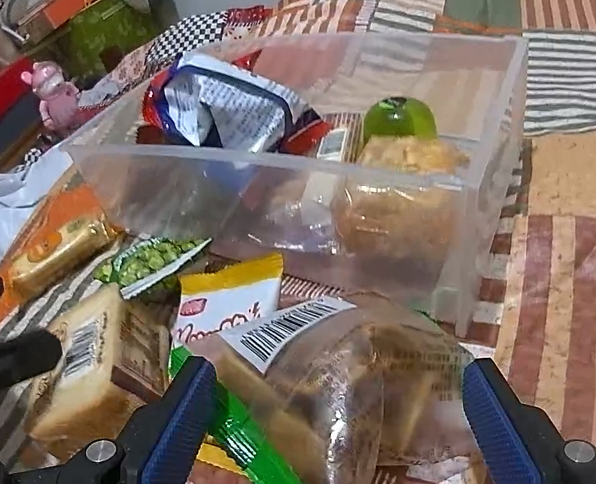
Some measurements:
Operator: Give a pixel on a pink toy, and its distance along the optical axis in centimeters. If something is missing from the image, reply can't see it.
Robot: (52, 84), 92.9 cm
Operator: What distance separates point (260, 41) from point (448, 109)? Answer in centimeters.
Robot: approx. 14.3 cm
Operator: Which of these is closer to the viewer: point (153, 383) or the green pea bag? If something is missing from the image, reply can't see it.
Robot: point (153, 383)
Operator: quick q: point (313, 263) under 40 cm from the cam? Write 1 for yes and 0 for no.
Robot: 1
